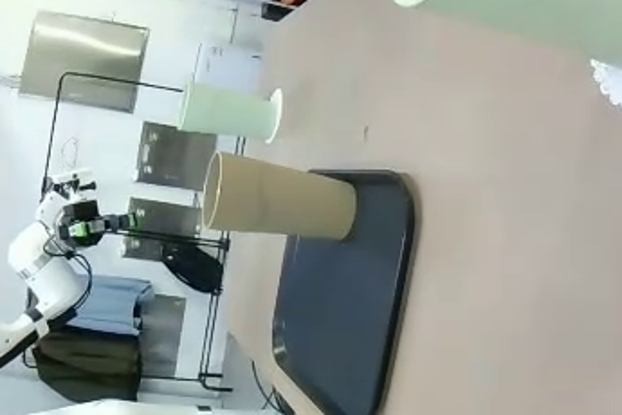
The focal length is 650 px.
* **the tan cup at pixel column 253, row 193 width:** 7.1 cm.
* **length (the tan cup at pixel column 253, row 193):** 16.9 cm.
